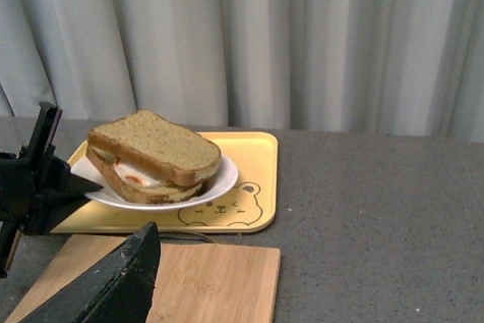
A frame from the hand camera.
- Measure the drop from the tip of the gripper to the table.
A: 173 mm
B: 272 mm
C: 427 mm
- B
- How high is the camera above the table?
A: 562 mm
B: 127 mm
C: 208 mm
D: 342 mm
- D
